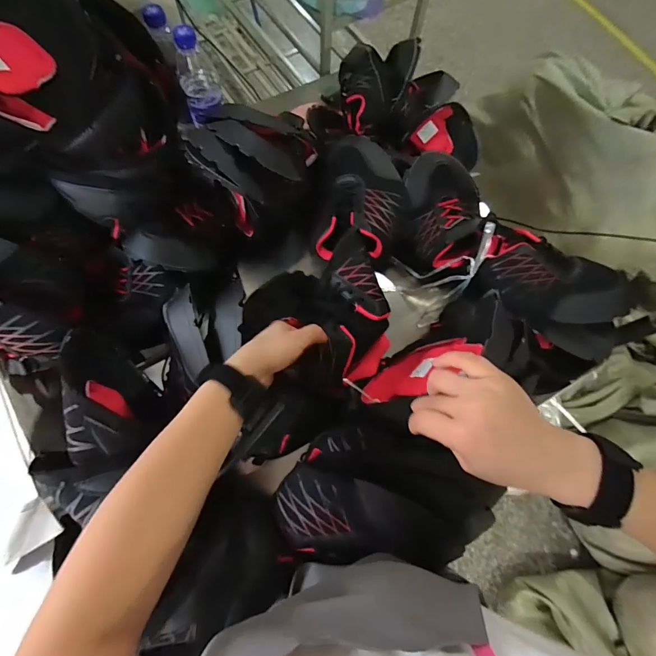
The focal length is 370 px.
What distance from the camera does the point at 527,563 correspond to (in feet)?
3.89

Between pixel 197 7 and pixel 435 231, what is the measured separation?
1635 millimetres

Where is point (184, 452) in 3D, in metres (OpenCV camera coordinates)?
(-0.106, 0.092, 0.271)

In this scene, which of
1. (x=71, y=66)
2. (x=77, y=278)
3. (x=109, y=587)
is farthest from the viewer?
(x=77, y=278)

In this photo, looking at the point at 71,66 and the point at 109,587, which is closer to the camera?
the point at 109,587

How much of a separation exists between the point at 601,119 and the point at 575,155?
0.10m

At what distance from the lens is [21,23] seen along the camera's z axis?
17.36 inches

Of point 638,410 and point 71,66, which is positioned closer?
point 71,66

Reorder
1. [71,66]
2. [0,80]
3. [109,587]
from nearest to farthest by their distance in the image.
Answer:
[109,587]
[0,80]
[71,66]

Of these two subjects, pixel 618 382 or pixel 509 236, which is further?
pixel 618 382

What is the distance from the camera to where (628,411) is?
1117 mm

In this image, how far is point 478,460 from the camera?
26.6cm

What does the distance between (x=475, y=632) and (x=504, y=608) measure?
117.1cm

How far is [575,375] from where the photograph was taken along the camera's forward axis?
56.4 cm

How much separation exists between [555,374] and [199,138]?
632 mm

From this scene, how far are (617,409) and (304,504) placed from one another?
1.15m

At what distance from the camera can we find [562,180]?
1088 mm

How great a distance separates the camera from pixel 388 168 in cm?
60.8

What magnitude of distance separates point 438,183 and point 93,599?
2.103 feet

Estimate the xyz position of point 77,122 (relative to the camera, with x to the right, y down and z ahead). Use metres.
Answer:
(-0.313, -0.257, 0.456)

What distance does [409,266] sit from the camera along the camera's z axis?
2.121 feet

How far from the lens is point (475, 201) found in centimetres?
66.2

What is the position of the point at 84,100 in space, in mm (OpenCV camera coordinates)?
(-304, -285, 456)
